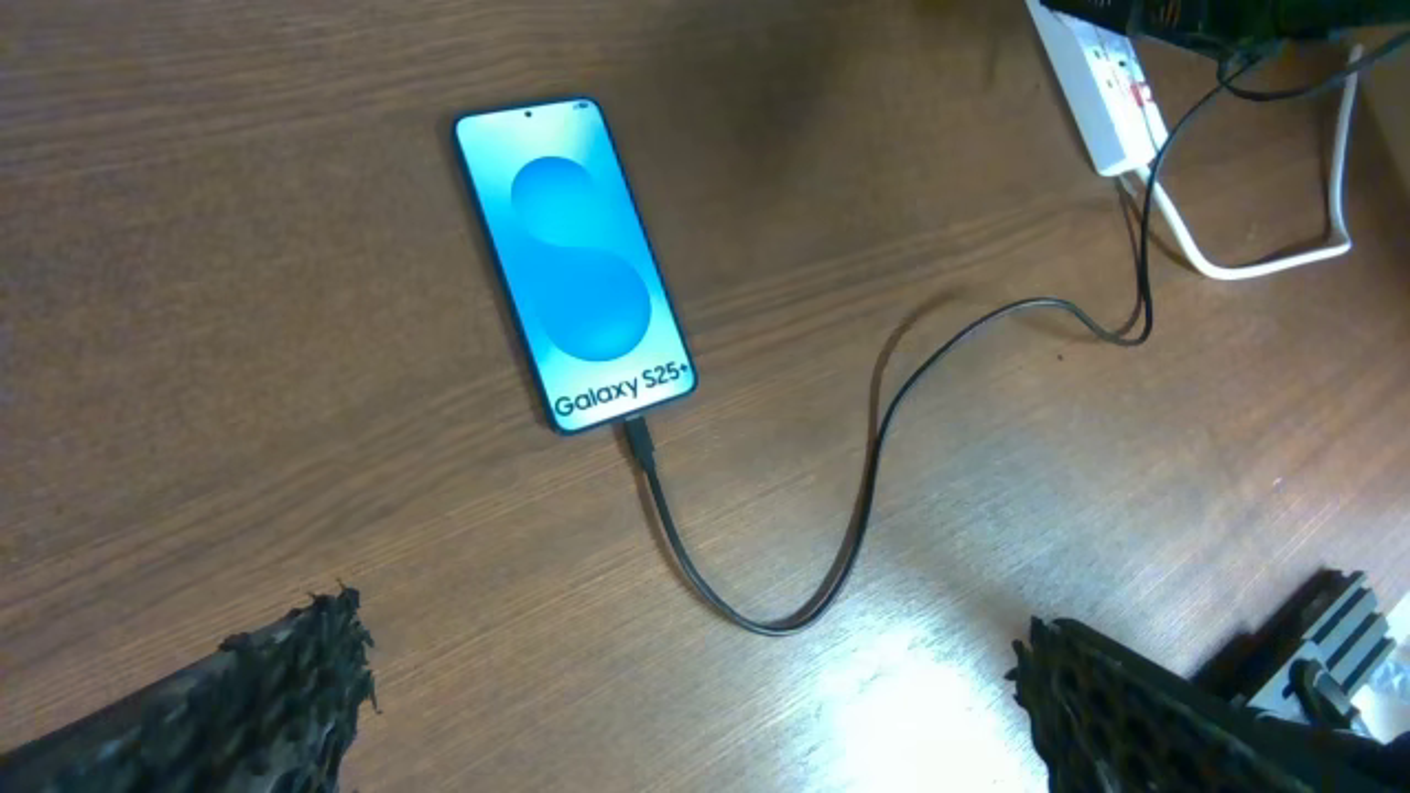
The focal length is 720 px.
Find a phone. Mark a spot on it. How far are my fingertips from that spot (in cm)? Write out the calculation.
Where the fingertips would meet: at (698, 652), depth ≈ 9.5 cm
Phone: at (595, 316), depth ≈ 34.4 cm
Ahead = object depth - fingertip depth = 34.4 - 9.5 = 24.9 cm
Right of the fingertips ≈ -5.2 cm
Down from the fingertips ≈ -7.3 cm
Total distance = √(ahead² + right² + down²) = √(24.9² + (-5.2)² + (-7.3)²) = 26.5 cm
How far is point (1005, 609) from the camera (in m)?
0.416
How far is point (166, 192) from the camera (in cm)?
29.0
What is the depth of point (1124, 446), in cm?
47.8
